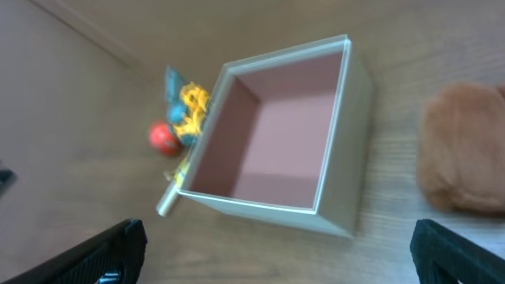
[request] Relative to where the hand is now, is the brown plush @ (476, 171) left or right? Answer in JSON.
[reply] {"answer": "right"}
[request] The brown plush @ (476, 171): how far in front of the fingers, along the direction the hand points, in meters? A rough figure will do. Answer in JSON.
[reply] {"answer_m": 0.10}
